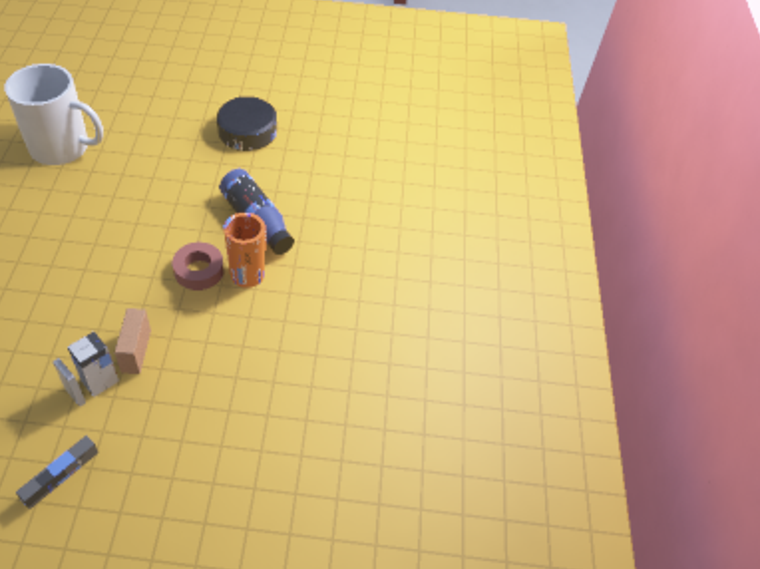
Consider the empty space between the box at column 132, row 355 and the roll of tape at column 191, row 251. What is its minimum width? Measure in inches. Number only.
2.9
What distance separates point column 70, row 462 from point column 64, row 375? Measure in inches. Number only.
3.5
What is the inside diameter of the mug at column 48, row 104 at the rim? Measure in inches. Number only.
3.0
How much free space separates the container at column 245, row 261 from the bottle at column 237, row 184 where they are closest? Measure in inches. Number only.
0.6
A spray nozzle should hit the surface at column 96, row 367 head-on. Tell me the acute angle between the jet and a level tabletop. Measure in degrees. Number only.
1
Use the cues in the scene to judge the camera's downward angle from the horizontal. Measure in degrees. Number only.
51
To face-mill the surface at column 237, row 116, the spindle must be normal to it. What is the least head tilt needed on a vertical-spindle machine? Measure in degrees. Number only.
0
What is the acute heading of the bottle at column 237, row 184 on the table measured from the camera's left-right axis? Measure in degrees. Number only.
55
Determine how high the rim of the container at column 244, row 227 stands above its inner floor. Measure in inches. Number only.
3.0
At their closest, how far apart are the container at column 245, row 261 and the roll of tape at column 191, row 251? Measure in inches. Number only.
0.3
